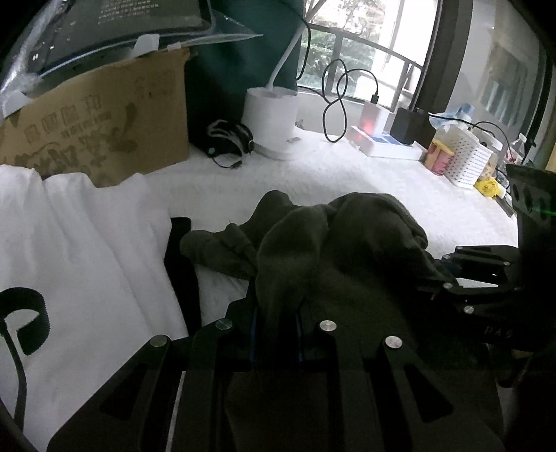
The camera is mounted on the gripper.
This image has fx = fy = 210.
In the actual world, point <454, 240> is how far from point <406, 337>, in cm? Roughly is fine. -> About 20cm apart.
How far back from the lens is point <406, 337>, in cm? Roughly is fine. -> That's 11cm.
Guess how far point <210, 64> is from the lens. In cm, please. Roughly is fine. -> It's roughly 21cm from the lens.
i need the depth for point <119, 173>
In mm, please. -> Approximately 173mm.
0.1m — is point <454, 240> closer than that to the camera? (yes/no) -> No
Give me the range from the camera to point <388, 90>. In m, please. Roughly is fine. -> Close to 1.65m.
